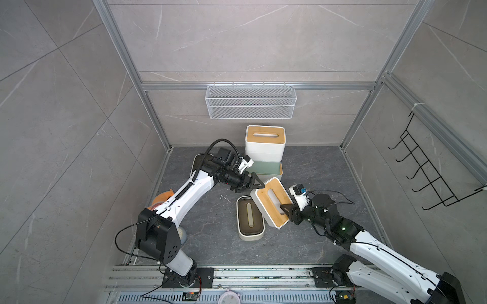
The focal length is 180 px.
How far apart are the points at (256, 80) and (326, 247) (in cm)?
85.6
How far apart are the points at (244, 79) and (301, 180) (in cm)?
62.7
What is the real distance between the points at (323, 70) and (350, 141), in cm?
54.8
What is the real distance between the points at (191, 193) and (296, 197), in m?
0.38
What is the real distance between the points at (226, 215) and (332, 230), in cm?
51.7
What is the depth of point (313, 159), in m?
1.16
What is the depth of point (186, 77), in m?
0.92
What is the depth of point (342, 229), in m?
0.57
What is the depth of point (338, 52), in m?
0.83
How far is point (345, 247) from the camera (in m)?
0.56
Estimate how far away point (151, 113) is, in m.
1.04
